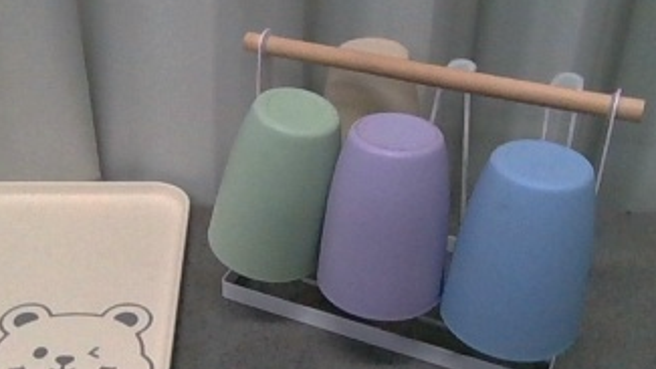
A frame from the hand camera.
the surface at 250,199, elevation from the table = 110 mm
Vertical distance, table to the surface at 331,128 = 156 mm
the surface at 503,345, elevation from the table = 62 mm
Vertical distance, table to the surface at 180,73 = 121 mm
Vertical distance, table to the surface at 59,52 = 139 mm
